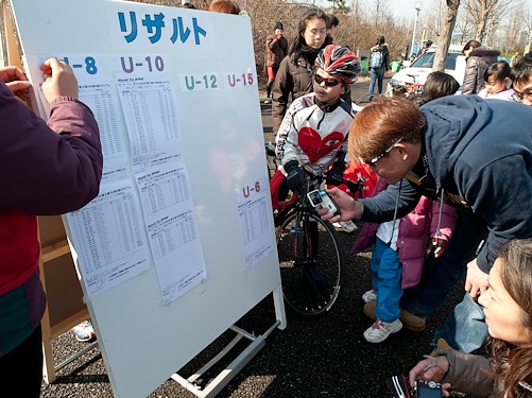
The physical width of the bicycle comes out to 1.1 feet.
